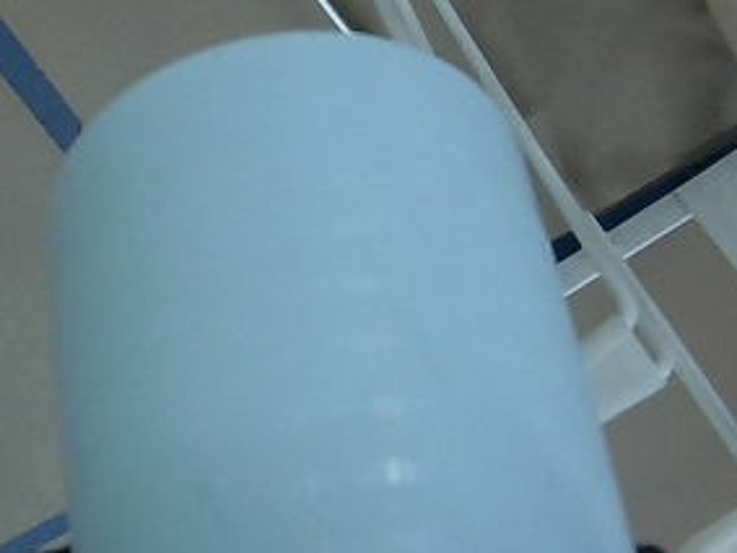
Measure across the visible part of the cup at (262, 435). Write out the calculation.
Real size ≈ 6.5 cm
Opposite edges: (65, 457), (594, 398)
Size in the image = √((594 − 65)² + (457 − 398)²) = 532 px
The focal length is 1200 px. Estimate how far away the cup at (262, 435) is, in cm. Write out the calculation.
Distance = focal length × real size ÷ size in the image = 1200 × 6.5 ÷ 532 = 14.7 cm
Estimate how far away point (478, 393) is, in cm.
13.3
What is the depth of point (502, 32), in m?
0.361
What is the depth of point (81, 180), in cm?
15.8
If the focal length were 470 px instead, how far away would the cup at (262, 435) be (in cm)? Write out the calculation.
Distance = focal length × real size ÷ size in the image = 470 × 6.5 ÷ 532 = 5.7 cm
